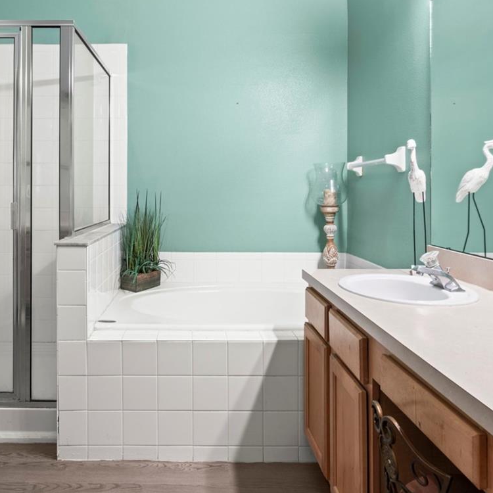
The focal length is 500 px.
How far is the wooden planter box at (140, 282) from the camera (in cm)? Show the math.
Endpoints: (120, 284), (161, 279)
Real span ≈ 22.7 cm
Span in the image = √((161 − 120)² + (284 − 279)²) = 41 px
Distance from the camera = focal length × real span ÷ span in the image = 500 × 22.7 ÷ 41 = 276.8 cm
